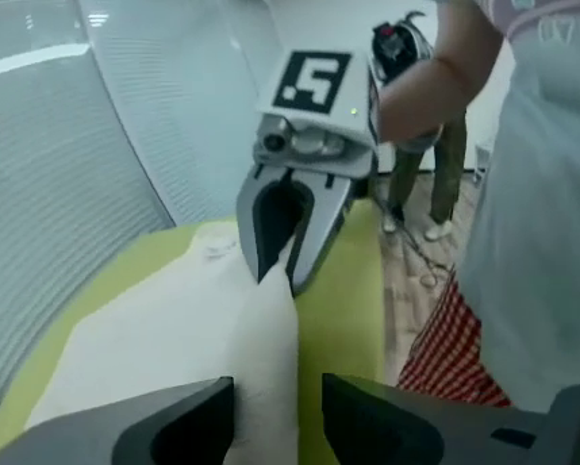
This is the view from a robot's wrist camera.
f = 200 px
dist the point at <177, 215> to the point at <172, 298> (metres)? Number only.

0.528

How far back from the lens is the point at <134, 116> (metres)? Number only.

0.512

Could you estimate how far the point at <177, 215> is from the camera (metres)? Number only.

0.645

